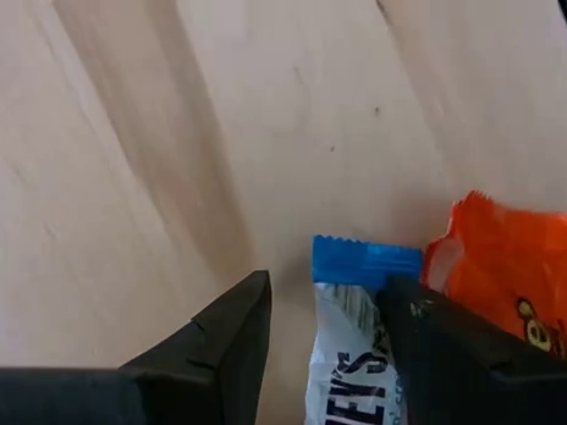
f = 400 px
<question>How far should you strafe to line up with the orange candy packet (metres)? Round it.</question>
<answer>0.04 meters right</answer>
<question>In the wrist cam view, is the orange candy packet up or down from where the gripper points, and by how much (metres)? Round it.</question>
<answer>0.01 meters up</answer>
